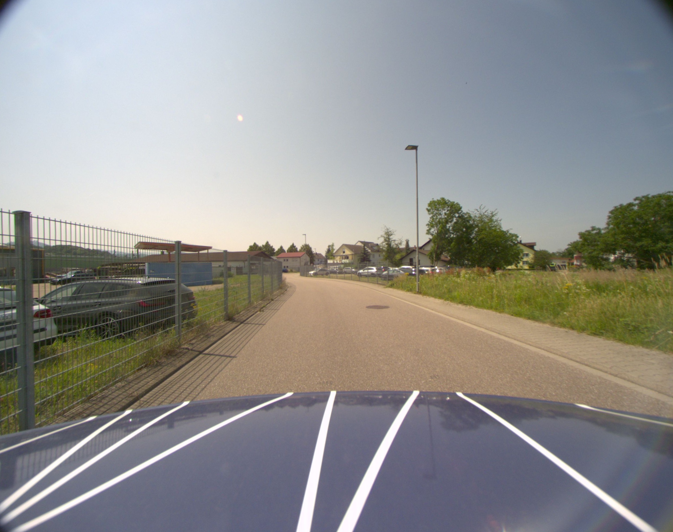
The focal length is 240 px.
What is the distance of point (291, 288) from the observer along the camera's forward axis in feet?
64.9

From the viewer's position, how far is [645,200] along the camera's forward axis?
34261 millimetres

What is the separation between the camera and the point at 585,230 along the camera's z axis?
39.6 metres

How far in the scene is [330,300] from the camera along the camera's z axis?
12.4 metres

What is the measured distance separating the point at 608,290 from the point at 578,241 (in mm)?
52202

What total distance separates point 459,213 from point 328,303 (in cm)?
4791

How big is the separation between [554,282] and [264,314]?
934 cm

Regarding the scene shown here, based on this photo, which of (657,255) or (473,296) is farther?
(657,255)

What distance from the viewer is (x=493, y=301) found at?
7.95m

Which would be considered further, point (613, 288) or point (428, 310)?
point (428, 310)

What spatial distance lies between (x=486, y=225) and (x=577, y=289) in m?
47.5

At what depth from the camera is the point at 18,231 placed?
2.25 meters

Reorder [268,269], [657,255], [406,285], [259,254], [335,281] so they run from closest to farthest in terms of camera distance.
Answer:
[268,269], [406,285], [335,281], [657,255], [259,254]

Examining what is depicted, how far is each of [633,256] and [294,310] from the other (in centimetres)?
6000

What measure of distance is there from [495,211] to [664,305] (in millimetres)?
53921

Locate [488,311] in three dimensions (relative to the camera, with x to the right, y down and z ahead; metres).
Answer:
(4.69, 1.42, 7.61)

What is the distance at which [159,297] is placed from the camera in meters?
4.22

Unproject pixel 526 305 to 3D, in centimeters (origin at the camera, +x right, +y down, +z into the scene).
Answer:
(524, 108, 680)

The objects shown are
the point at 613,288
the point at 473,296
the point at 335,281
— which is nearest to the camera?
the point at 613,288

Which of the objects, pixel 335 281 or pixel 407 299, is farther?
pixel 335 281

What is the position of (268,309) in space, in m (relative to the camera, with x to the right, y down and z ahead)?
(-2.78, 1.81, 10.01)

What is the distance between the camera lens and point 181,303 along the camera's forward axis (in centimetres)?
489

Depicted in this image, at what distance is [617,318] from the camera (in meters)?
4.85
